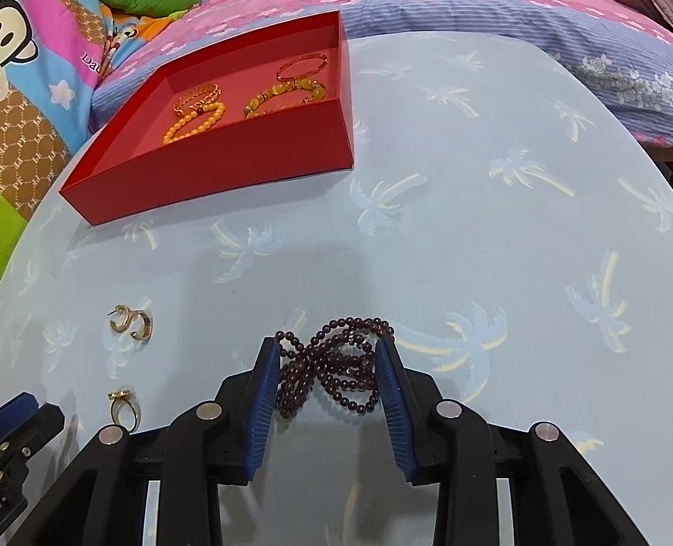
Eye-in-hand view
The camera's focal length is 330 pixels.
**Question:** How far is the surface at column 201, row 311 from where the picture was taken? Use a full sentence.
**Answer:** From the viewpoint of this photo, the surface at column 201, row 311 is 16.9 centimetres away.

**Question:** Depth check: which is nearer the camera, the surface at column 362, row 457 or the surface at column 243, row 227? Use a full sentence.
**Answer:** From the camera's viewpoint, the closer of the surface at column 362, row 457 and the surface at column 243, row 227 is the surface at column 362, row 457.

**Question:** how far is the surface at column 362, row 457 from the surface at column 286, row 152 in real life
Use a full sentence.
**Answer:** The distance separating the surface at column 286, row 152 and the surface at column 362, row 457 is roughly 16.7 centimetres.

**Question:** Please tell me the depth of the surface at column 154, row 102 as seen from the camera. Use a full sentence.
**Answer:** From the lens, the surface at column 154, row 102 is about 32.5 centimetres away.

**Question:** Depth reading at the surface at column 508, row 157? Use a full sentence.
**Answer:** Looking through the camera, the surface at column 508, row 157 is about 18.2 centimetres away.

